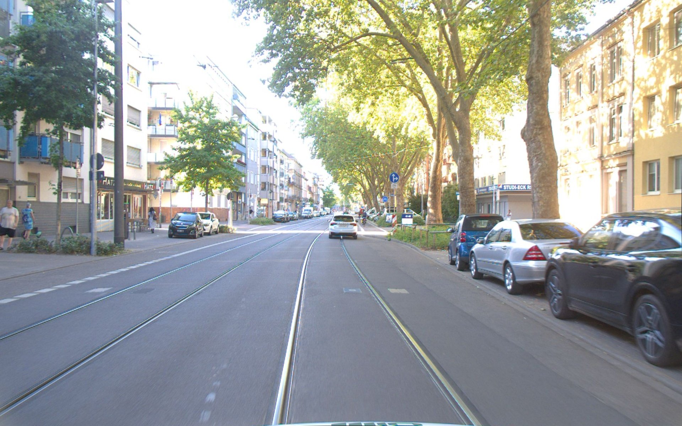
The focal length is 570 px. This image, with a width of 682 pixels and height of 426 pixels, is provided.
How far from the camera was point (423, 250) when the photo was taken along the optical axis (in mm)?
24872

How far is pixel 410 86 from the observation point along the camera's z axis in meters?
36.9

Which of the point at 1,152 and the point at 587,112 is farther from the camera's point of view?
the point at 587,112

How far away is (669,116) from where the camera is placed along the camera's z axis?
96.0 ft

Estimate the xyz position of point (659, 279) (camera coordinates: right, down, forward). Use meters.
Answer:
(3.28, 0.70, 6.02)

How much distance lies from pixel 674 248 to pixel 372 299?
5.30m

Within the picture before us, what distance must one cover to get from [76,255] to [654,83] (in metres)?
29.0

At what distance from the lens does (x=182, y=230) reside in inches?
1304

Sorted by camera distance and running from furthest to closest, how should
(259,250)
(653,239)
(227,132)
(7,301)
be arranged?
(227,132)
(259,250)
(7,301)
(653,239)

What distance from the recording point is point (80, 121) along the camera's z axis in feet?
70.3

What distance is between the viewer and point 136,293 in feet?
35.7

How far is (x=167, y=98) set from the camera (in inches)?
2456

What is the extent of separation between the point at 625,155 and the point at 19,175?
3262 cm

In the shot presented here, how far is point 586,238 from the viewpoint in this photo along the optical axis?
26.6ft

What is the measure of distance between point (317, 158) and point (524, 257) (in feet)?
215

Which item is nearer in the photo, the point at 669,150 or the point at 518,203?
the point at 669,150

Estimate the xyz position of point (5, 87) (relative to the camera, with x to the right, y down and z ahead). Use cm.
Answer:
(-1106, -378, 1859)

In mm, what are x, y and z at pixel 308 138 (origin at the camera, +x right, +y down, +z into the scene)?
(-4876, -8686, 73696)

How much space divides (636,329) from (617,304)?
44cm

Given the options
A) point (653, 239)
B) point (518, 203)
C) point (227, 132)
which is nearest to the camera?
point (653, 239)

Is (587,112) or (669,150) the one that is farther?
(587,112)

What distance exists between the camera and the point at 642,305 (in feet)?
21.1

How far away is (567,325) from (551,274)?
1.16m
